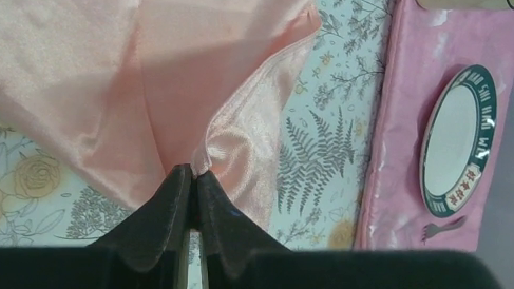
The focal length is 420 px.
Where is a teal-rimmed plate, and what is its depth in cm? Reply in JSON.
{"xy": [462, 122], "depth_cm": 54.8}
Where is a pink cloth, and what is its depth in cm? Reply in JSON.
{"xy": [127, 13], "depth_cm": 25.0}
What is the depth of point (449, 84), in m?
0.473
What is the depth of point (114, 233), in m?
0.087
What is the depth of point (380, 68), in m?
0.428
